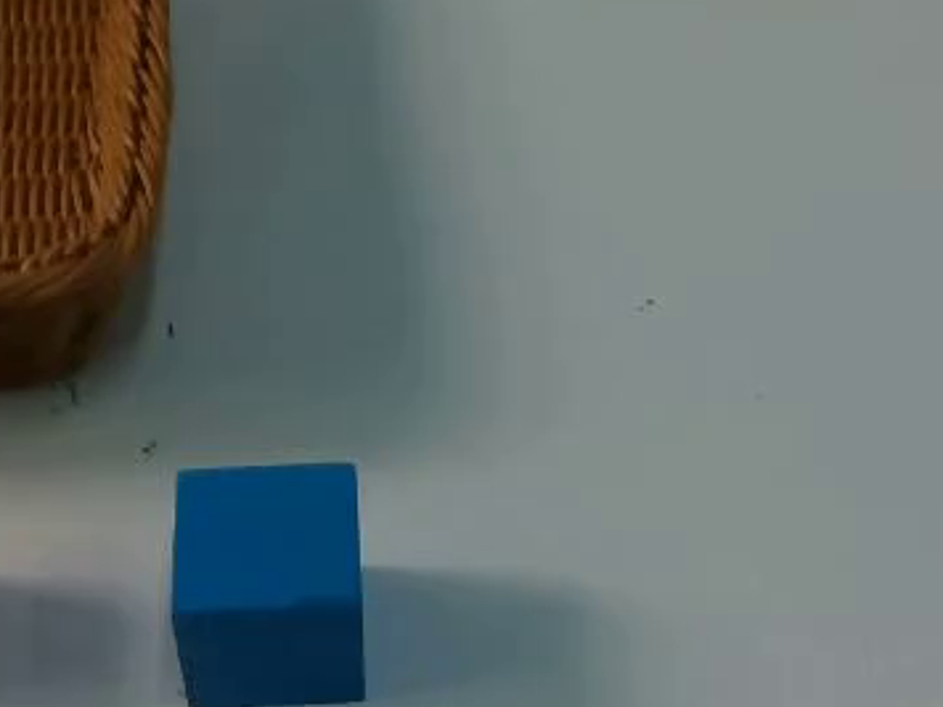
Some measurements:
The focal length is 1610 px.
Question: Which way should the camera pan to bring the blue cube seen at [268, 581] to the middle of the frame: left or right?
Answer: left

Question: If I pad the canvas so the blue cube seen at [268, 581] ends up centred, which side needs the extra padding, right or left?
Answer: left

